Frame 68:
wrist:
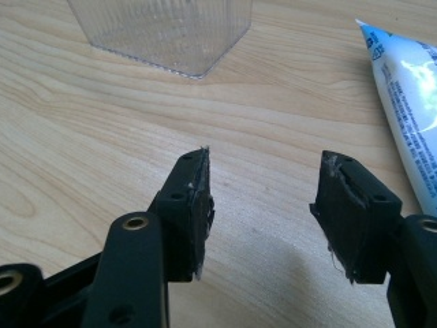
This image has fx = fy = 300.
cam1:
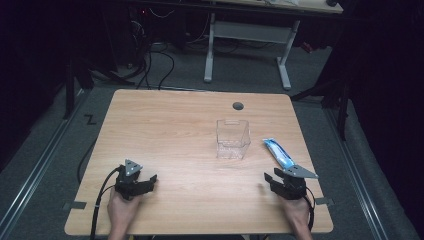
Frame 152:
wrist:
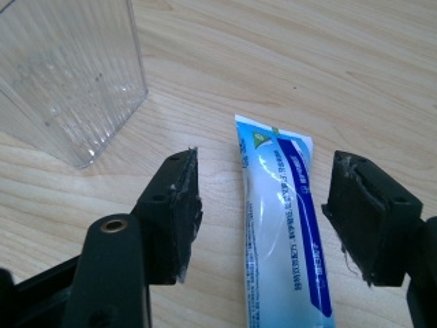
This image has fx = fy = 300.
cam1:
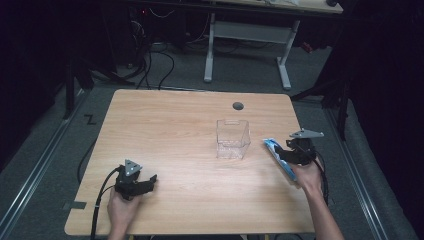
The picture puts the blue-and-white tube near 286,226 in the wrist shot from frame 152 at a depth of 15 centimetres.
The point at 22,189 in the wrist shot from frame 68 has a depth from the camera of 15 centimetres.
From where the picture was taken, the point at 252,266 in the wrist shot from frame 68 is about 12 centimetres away.
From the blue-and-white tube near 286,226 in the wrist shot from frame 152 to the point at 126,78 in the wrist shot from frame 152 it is 14 centimetres.
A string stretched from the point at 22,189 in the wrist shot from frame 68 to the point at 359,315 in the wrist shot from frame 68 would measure 16 centimetres.
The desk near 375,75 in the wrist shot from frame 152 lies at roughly 24 centimetres from the camera.
